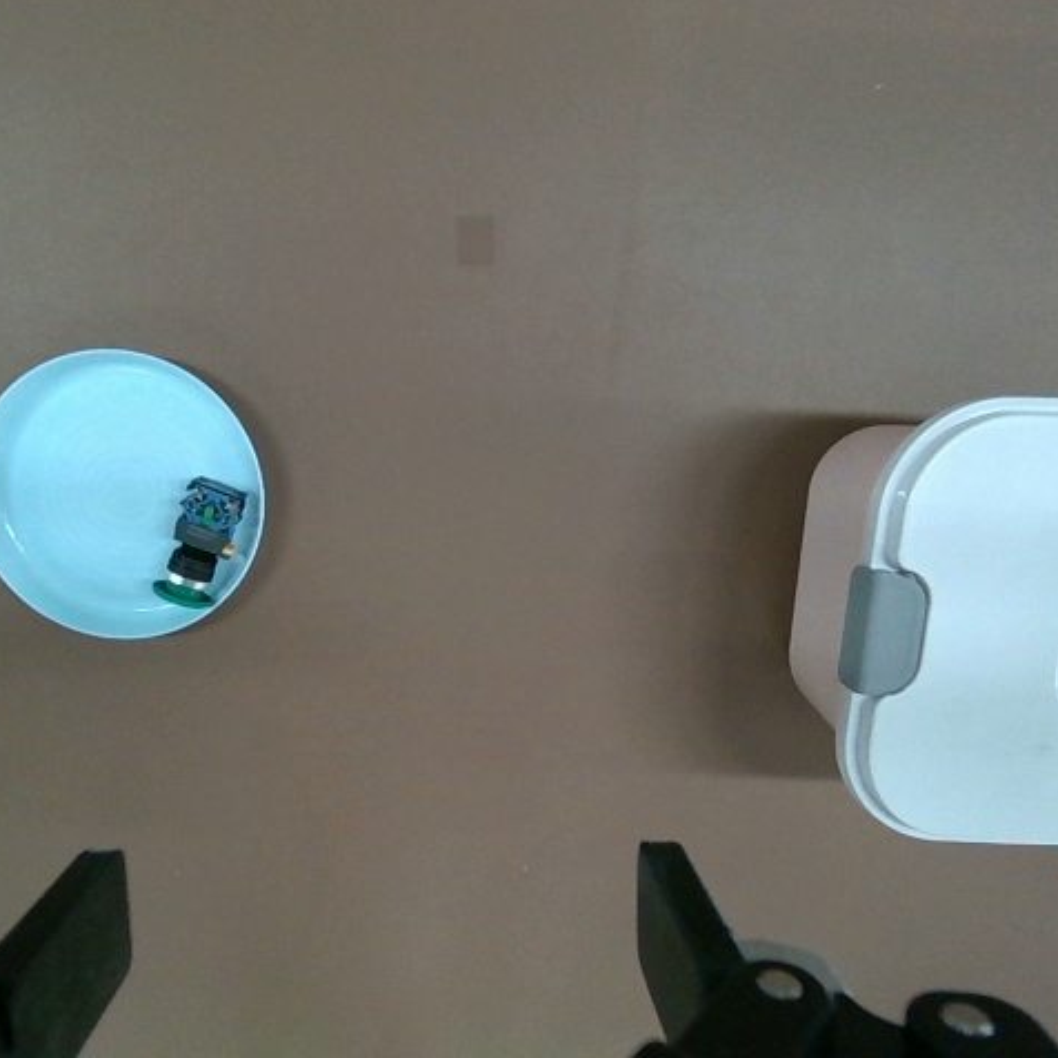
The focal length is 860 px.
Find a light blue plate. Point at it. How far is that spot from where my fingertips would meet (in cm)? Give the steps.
Where the fingertips would meet: pixel (388, 859), depth: about 16.4 cm
Light blue plate: pixel (87, 452), depth: about 55.3 cm
Ahead = object depth - fingertip depth = 55.3 - 16.4 = 38.9 cm
Right of the fingertips: about -21.8 cm
Down from the fingertips: about -11.5 cm
Distance = sqrt(ahead^2 + right^2 + down^2) = sqrt(38.9^2 + (-21.8)^2 + (-11.5)^2) = 46.1 cm
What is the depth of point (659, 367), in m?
0.554
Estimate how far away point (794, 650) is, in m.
0.571
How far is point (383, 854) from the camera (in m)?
0.616
